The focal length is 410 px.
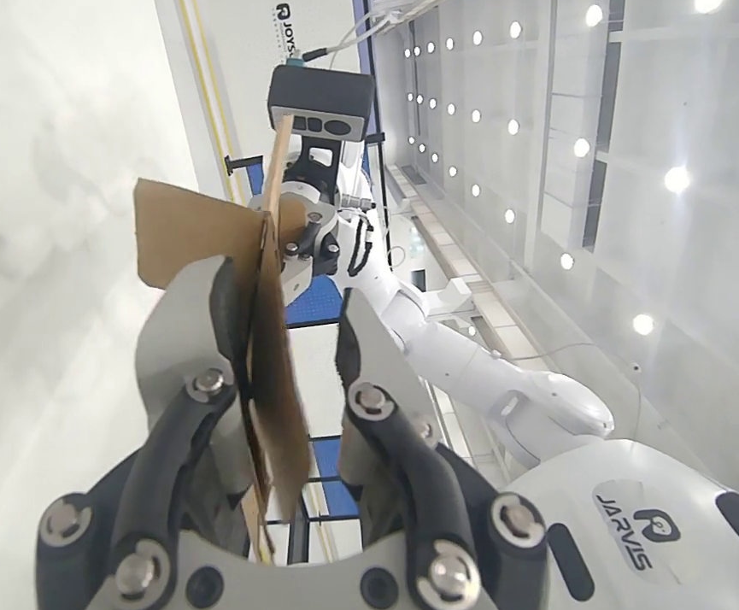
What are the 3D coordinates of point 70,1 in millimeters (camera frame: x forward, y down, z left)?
(319, -283, 272)

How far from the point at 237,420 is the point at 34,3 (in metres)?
0.402

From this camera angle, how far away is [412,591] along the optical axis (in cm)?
5.7

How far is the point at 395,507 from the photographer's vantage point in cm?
7.5

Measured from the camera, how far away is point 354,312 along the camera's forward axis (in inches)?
4.78

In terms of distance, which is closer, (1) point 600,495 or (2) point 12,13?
(2) point 12,13

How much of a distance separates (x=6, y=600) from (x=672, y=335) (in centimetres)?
500.2

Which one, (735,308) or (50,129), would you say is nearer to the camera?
(50,129)

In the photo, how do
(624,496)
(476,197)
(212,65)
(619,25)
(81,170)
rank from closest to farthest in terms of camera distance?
1. (81,170)
2. (624,496)
3. (212,65)
4. (619,25)
5. (476,197)

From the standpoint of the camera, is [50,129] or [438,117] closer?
[50,129]

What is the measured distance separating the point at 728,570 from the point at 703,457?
15.405 feet

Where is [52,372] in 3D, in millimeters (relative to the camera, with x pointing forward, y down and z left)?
(267, 51, 234)

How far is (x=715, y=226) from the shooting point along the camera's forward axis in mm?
3626

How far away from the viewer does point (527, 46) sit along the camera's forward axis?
17.427ft

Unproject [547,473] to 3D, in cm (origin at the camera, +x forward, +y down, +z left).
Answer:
(47.6, 18.3, -19.2)

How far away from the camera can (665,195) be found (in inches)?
157.50

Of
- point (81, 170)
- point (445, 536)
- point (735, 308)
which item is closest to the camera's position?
point (445, 536)

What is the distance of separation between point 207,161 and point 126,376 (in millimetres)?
2564

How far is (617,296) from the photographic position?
4760mm

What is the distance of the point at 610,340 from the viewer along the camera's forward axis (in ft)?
16.227

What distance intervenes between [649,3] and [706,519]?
487.1cm

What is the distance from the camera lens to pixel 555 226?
5501 mm

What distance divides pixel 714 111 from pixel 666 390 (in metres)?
2.500
